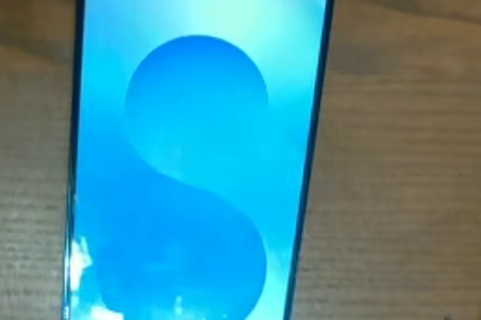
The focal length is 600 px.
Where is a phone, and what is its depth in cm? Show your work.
Location: (202, 12)
Opposite edges: (71, 169), (305, 185)
Size in pixels = sqrt((305 - 71)^2 + (185 - 169)^2) = 235 px
True size ≈ 7.3 cm
Depth = focal length * true size / size in pixels = 600 * 7.3 / 235 = 18.6 cm
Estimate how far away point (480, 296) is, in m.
0.213
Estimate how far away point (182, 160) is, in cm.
18.6
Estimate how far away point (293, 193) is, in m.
0.190
